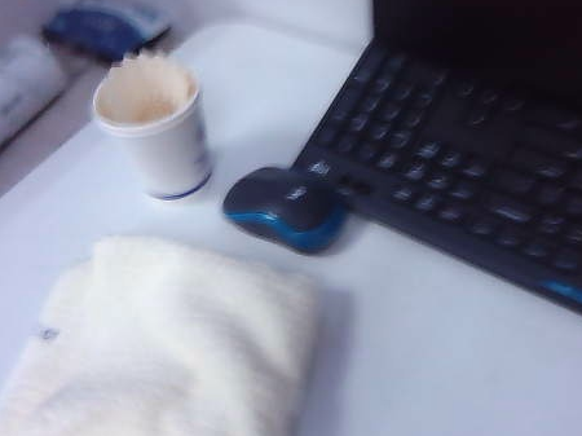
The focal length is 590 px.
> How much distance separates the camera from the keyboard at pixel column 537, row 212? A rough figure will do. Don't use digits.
Three hundred eighty-six millimetres
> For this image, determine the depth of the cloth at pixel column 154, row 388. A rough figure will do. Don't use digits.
Three hundred thirty-one millimetres
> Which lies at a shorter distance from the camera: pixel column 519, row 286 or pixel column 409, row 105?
Pixel column 519, row 286
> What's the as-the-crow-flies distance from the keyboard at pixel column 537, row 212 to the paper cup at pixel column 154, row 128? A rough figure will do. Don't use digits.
Two hundred sixty-three millimetres
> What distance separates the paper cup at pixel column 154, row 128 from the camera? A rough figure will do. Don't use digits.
Four hundred four millimetres
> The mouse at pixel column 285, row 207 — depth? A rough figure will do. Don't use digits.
Four hundred eleven millimetres
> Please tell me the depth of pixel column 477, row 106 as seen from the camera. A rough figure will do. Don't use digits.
Four hundred thirty-four millimetres
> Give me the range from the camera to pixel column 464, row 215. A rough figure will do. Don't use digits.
Four hundred three millimetres
